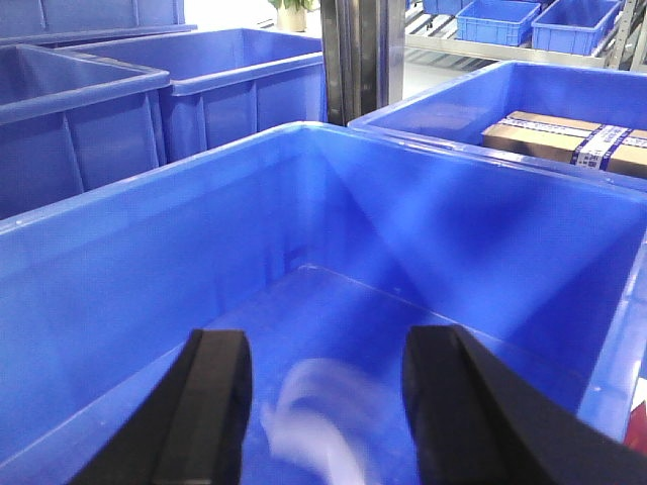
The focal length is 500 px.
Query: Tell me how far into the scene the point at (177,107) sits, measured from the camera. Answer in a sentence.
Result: It's roughly 62.5 cm from the lens.
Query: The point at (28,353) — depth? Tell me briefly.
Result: Approximately 32.4 cm.
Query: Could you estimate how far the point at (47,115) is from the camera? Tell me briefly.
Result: Depth: 50.6 cm.
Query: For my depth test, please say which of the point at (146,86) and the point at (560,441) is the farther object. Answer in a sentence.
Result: I think the point at (146,86).
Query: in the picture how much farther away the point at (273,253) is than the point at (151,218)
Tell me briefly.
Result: Roughly 12.6 cm.
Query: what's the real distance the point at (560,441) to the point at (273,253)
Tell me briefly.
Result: roughly 43.2 cm
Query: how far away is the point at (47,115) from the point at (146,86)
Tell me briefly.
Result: 11.4 cm or so.
